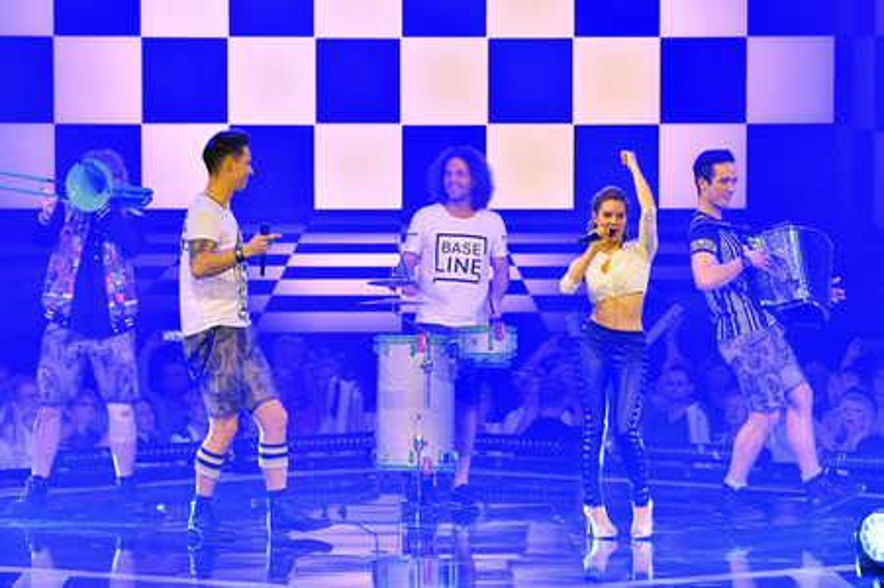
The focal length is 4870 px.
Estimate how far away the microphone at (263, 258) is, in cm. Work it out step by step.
Edges: (266, 224), (260, 276)
Physical size across the line of sight ≈ 24.2 cm
Size in pixels = √((266 − 260)² + (276 − 224)²) = 52 px
Distance = focal length × physical size ÷ size in pixels = 4870 × 24.2 ÷ 52 = 2266.4 cm
